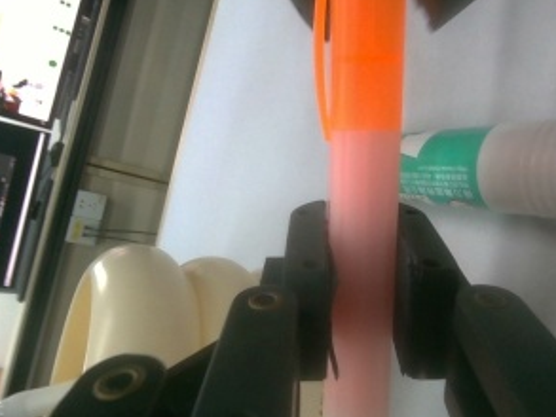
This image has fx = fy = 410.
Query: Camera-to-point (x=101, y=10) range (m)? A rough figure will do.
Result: 1.4 m
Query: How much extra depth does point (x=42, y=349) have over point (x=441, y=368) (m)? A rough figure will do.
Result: 1.2 m
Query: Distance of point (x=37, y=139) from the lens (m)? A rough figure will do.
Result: 1.7 m
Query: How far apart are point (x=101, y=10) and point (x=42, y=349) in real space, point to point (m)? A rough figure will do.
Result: 1.1 m
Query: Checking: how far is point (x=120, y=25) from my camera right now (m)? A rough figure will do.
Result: 1.4 m
